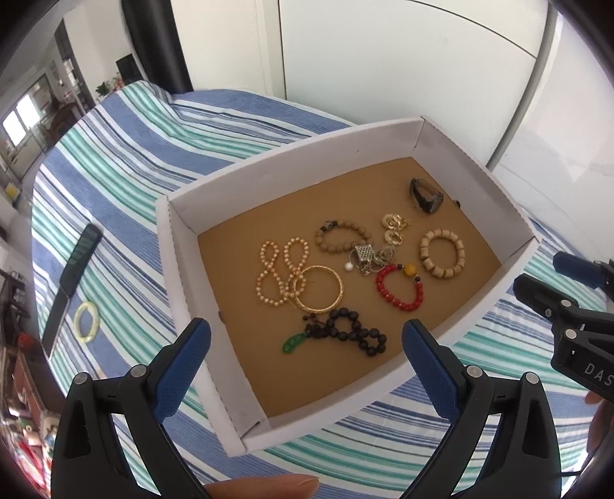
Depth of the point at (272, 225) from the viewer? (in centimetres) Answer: 36.3 cm
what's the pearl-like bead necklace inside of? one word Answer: Box
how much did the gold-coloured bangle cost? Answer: Can't tell from the photo.
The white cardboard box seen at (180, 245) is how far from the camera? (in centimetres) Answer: 26.0 cm
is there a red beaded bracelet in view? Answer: Yes, there is.
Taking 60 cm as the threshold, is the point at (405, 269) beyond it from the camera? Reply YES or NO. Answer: NO
